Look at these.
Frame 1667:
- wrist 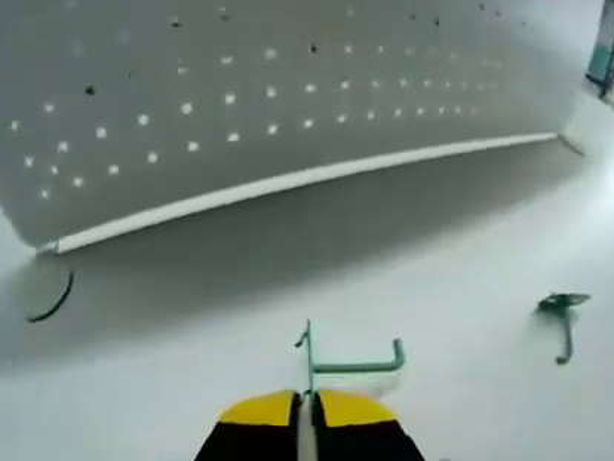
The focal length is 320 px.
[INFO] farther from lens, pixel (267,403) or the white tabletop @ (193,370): The white tabletop @ (193,370).
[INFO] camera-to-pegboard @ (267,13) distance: 14cm.
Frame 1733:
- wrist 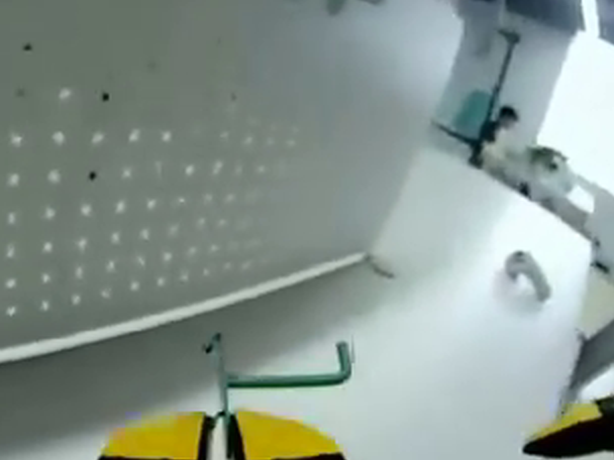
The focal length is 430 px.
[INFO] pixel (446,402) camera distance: 42cm.
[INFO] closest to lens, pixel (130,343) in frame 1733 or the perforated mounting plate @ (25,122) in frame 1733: The perforated mounting plate @ (25,122) in frame 1733.
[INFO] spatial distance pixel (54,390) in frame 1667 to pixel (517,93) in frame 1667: 47cm.
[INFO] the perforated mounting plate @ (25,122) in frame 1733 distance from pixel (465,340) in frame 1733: 55cm.
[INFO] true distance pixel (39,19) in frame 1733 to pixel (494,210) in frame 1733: 136cm.
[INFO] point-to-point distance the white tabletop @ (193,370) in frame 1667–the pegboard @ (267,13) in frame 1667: 19cm.
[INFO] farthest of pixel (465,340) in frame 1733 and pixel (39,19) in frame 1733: Pixel (465,340) in frame 1733.
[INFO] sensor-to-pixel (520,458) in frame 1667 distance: 10cm.
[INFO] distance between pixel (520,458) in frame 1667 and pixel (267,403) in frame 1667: 13cm.
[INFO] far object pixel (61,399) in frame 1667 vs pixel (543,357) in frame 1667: Pixel (543,357) in frame 1667.
